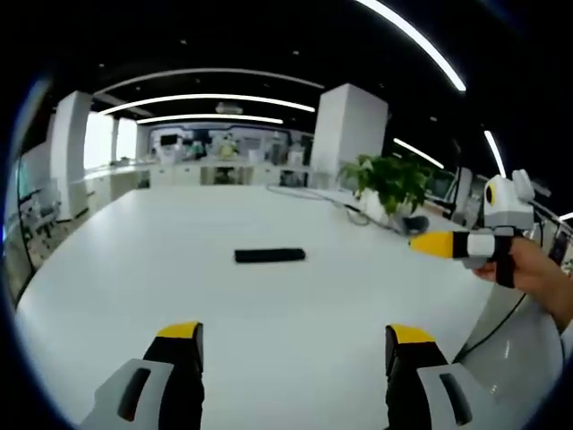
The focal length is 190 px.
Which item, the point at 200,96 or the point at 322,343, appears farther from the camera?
the point at 200,96

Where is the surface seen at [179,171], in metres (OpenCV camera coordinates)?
(-1.624, -0.841, 2.194)

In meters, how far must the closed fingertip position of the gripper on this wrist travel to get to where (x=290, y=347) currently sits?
0.122

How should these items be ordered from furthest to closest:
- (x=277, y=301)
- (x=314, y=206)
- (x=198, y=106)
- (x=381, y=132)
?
(x=198, y=106) > (x=381, y=132) > (x=314, y=206) > (x=277, y=301)

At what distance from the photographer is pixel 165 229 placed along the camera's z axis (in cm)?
43.2

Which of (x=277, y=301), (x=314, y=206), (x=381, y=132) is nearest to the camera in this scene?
(x=277, y=301)

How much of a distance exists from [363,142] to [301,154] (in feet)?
4.181

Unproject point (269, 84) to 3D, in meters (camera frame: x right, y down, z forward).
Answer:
(-0.606, -3.310, 3.301)

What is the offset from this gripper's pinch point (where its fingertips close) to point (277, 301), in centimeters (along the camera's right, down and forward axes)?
(-2.5, 5.7, 15.5)

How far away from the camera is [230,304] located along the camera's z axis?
0.256 m

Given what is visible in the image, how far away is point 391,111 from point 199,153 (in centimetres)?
419.2

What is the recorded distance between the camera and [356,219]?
2.451 feet

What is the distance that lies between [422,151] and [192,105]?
5.686 metres

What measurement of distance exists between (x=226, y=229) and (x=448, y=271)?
654 millimetres

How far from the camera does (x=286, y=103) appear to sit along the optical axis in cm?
395.6

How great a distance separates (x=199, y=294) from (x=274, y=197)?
0.679 meters

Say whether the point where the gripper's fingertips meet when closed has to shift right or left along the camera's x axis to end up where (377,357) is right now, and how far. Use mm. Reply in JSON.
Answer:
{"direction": "right", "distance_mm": 109}

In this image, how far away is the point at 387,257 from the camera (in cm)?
46.8

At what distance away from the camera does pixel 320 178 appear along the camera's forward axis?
131.83 inches

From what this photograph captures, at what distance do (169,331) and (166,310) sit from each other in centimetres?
18.6

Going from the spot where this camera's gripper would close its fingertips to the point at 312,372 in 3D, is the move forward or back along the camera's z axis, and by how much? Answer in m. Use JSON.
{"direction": "forward", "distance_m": 0.049}

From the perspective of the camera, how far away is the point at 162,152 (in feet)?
7.206

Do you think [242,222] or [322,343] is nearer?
[322,343]

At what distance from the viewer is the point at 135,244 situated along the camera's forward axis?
33.7cm

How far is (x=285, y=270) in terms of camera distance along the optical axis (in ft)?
1.189

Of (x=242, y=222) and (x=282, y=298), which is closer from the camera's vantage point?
(x=282, y=298)

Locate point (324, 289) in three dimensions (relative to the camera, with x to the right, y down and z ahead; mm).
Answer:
(50, 101, 320)
